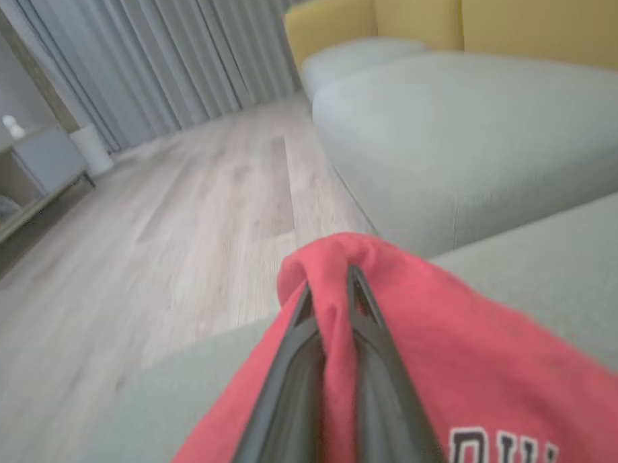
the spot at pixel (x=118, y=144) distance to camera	339.0 cm
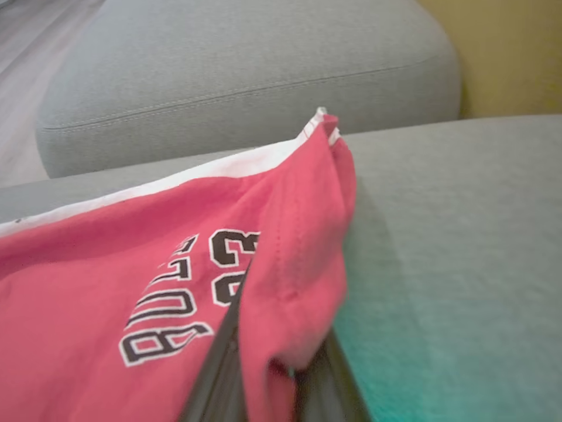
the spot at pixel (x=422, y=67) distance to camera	34.0 cm
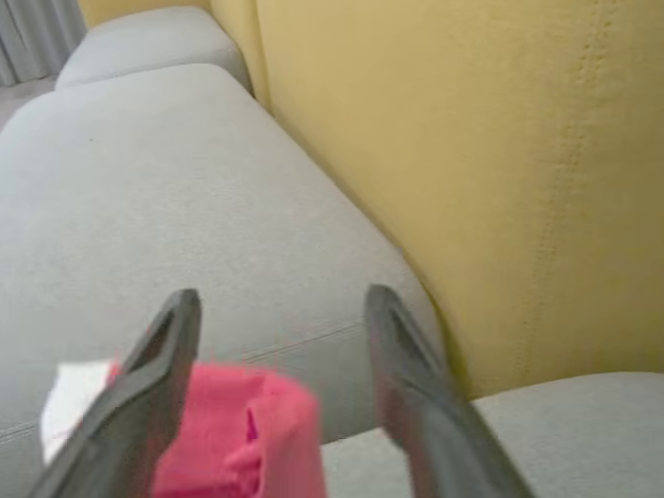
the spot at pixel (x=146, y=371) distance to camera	8.3 cm
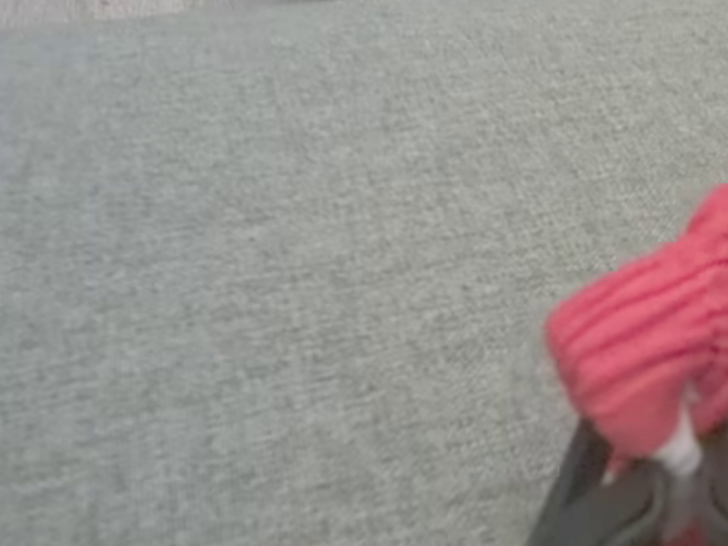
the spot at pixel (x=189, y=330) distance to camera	14.0 cm
